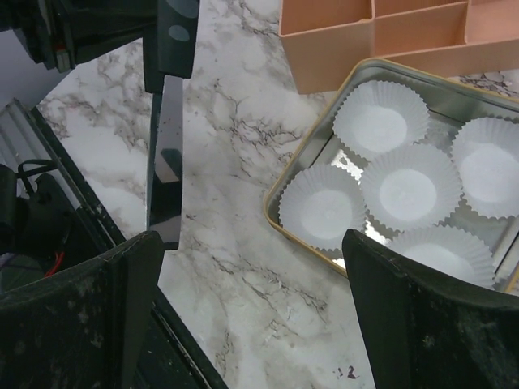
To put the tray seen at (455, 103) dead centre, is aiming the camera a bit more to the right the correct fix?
yes
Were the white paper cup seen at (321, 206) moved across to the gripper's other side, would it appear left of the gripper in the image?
yes
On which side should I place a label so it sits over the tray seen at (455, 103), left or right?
right
